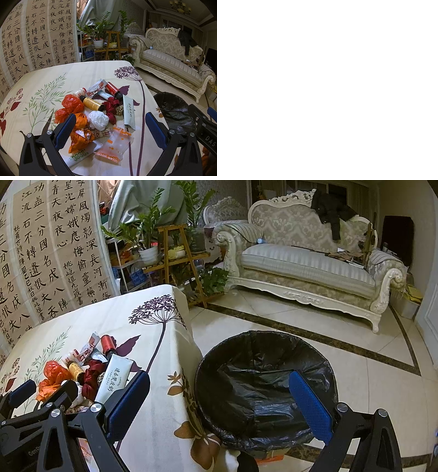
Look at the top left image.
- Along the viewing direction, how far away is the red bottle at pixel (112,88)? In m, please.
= 0.241
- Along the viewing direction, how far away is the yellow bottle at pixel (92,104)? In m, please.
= 0.195
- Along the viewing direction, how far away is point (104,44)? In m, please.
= 1.143
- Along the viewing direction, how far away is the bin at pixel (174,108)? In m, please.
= 0.358
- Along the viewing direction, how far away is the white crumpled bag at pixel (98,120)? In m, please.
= 0.145
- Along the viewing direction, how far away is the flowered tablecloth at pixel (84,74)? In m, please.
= 0.338
